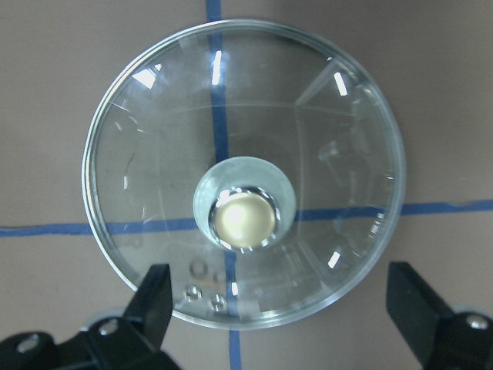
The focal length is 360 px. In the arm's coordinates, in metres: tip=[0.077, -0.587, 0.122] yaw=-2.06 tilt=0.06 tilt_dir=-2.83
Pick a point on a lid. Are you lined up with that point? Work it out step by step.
Lid: at (243, 163)
Spot straight below the gripper: (270, 225)
Offset right in the picture ≈ -0.015 m
Offset up in the picture ≈ 0.033 m
Picture right, in the arm's axes = (cos(yaw), sin(yaw)) = (cos(-2.06), sin(-2.06)) = (-0.470, -0.883)
Picture up, in the arm's axes = (-sin(yaw), cos(yaw)) = (0.883, -0.470)
Move = offset right * picture right + offset up * picture up = -0.015 * (-0.470, -0.883) + 0.033 * (0.883, -0.470) = (0.036, -0.002) m
Target = tip + move = (0.077, -0.587) + (0.036, -0.002) = (0.113, -0.589) m
Length of the move = sqrt(0.036^2 + (-0.002)^2) = 0.036 m
Lined up (within 0.02 m)? 0.036 >= 0.02, so no
